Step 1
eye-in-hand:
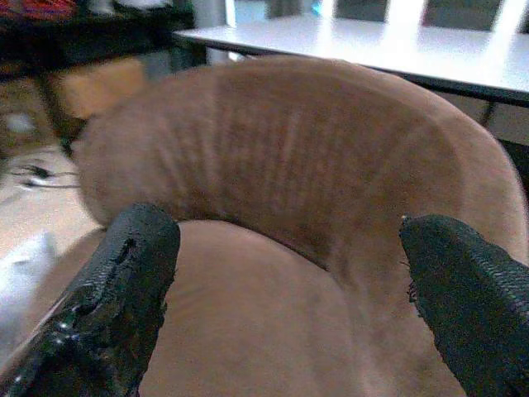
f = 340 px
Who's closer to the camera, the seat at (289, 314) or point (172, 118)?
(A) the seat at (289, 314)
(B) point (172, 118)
(A) the seat at (289, 314)
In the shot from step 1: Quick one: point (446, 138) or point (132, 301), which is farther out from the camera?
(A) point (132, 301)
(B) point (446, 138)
(B) point (446, 138)
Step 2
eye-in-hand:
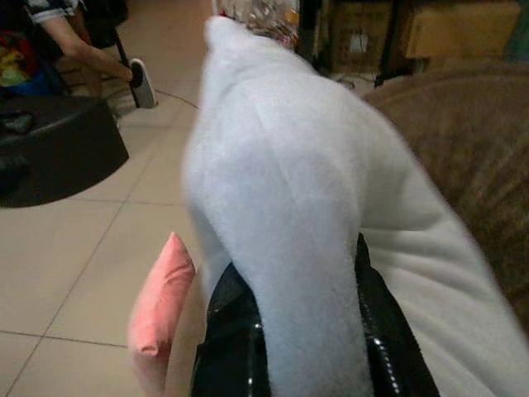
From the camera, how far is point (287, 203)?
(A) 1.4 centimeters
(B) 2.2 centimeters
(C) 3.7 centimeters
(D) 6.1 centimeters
(D) 6.1 centimeters
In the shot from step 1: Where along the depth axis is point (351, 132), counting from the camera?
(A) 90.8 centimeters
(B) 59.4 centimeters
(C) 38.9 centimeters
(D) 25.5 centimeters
(B) 59.4 centimeters
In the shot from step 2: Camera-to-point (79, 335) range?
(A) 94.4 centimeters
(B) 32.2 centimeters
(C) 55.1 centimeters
(A) 94.4 centimeters
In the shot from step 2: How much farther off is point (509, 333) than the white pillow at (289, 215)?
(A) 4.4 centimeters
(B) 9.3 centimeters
(A) 4.4 centimeters
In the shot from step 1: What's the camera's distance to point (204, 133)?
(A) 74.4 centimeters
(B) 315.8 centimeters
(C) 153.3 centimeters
(A) 74.4 centimeters
